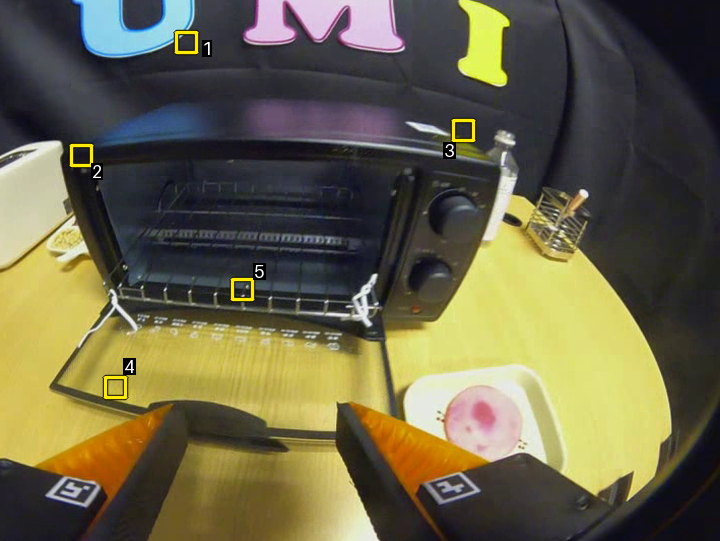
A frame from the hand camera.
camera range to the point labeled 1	18.9 in.
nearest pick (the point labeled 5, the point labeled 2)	The point labeled 2.
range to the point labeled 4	8.2 in.
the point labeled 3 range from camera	31.2 in.
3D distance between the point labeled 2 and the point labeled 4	8.7 in.
